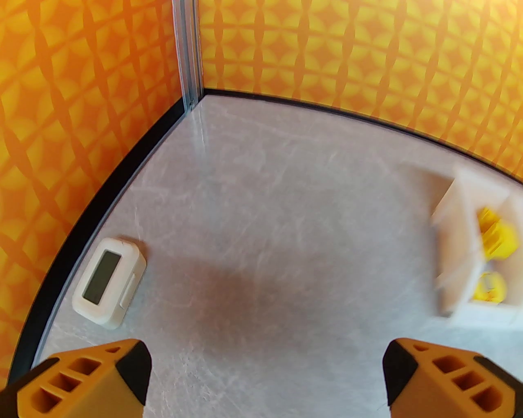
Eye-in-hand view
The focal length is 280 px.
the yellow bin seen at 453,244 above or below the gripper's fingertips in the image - above
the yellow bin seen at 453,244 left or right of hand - right
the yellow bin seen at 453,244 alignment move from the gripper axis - right 8.5 inches, down 1.9 inches
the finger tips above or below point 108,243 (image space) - below
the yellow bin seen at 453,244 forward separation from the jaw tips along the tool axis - 5.0 inches
